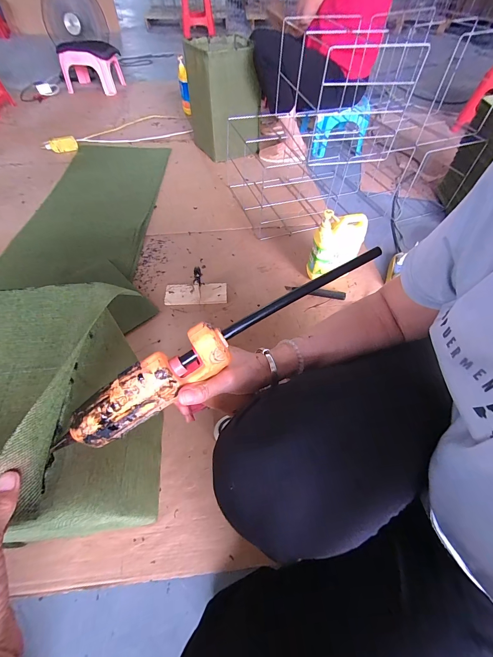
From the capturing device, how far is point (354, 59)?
3.338 feet

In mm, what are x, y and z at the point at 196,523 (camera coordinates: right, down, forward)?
(-102, 400, 570)

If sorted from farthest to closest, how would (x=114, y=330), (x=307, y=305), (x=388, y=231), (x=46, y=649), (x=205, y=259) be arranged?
(x=388, y=231)
(x=205, y=259)
(x=307, y=305)
(x=46, y=649)
(x=114, y=330)

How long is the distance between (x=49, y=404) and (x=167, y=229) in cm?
97.3

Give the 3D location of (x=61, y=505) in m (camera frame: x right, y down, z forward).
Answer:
(-0.181, 0.173, 0.272)

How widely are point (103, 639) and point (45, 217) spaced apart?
129.6 cm

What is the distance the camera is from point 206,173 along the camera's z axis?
4.466 feet

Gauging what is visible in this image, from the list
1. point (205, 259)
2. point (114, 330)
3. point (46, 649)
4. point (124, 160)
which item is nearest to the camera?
point (114, 330)

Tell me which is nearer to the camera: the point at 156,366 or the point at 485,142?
the point at 156,366

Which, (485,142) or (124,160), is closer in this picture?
(485,142)

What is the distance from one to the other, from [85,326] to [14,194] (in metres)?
1.37

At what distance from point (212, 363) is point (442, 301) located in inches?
10.10

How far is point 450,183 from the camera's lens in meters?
1.12

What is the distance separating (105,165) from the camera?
141.9 centimetres

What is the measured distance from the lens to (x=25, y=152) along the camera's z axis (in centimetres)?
143.2

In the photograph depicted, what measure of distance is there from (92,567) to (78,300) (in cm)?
52.3

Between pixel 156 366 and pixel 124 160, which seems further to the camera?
pixel 124 160

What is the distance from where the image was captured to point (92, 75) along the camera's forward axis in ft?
6.64

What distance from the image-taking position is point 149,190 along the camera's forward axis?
1423mm

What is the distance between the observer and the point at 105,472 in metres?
0.36

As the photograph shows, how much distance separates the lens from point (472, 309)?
0.736ft

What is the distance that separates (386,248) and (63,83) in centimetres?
255.8

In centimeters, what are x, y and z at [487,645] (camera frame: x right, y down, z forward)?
(18.0, 23.7, 20.8)
